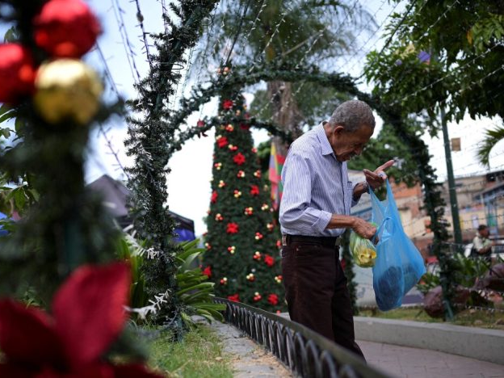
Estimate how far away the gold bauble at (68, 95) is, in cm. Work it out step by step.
Endpoints: (34, 91), (103, 91)
Actual size: about 13.5 cm
Apparent size = 103 - 34 = 69 px
Focal length: about 590 px
Depth = focal length * actual size / apparent size = 590 * 13.5 / 69 = 115.4 cm
